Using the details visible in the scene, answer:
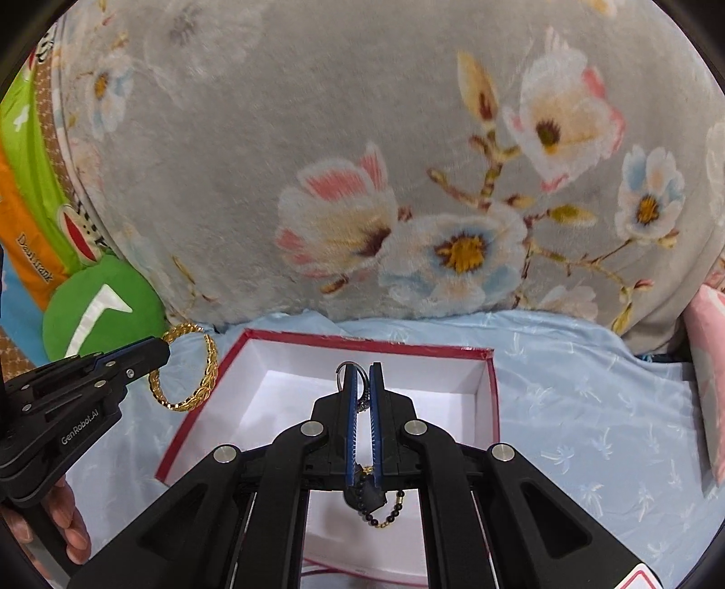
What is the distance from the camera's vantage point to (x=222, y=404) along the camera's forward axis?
0.321 metres

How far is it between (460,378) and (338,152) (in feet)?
0.992

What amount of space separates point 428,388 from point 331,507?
194 mm

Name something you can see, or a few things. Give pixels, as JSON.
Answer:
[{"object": "silver ring", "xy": [366, 383]}]

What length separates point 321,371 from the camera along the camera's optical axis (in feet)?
1.270

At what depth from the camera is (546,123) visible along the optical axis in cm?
21.1

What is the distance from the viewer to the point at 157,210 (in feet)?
1.162

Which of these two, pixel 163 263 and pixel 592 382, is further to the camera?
pixel 163 263

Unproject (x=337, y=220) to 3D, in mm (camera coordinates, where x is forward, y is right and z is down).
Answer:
(344, -33, -106)

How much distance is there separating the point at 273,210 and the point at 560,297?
45.5 centimetres

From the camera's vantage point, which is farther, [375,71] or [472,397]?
[472,397]

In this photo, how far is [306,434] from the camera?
0.075 m

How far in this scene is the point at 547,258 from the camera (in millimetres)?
339

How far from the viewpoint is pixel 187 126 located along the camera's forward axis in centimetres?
25.5

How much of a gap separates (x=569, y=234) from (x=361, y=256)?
29.9 cm

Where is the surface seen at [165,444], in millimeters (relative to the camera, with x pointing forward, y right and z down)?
(320, -314, 221)

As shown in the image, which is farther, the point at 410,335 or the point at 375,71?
the point at 410,335

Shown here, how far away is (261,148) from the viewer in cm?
27.7
